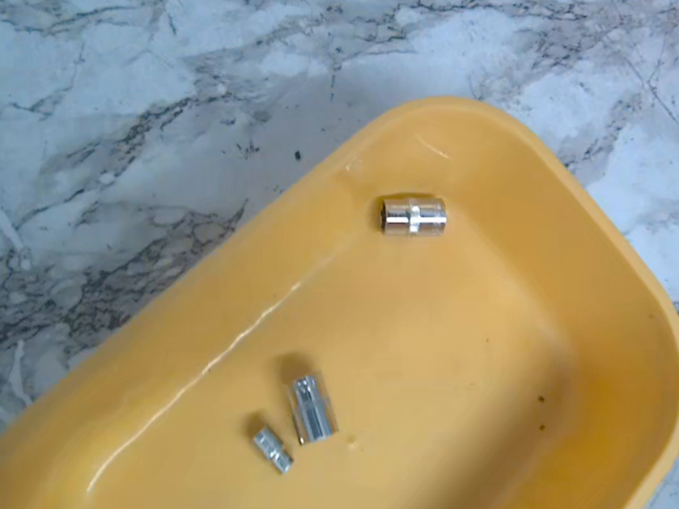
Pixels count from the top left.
What is the direct line distance between the spot at pixel (619, 60) and the spot at pixel (435, 452)?
A: 16 in B: 9 in
B
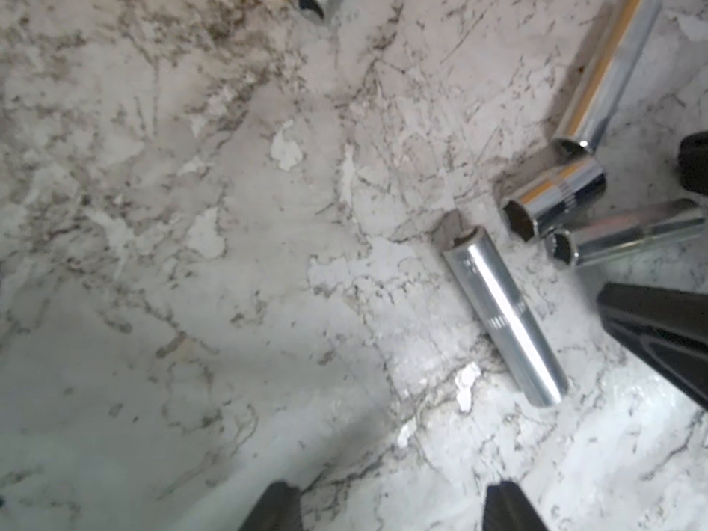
What is the direct line distance between the spot at pixel (140, 140) and the spot at pixel (454, 414)?
A: 4 in B: 6 in
A
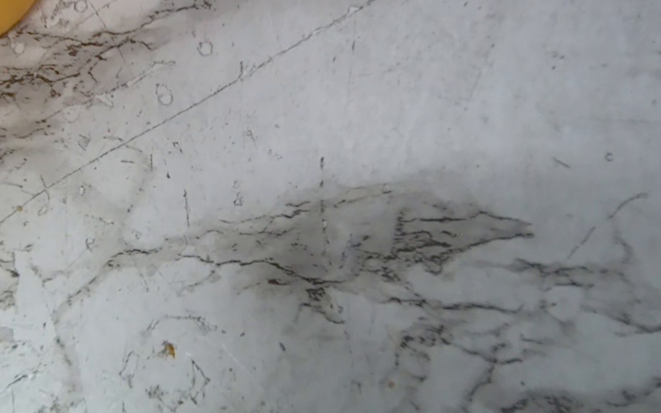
What is the direct line distance between the spot at pixel (594, 162) and the spot at pixel (181, 233)?
A: 5 in B: 3 in C: 8 in D: 13 in
A
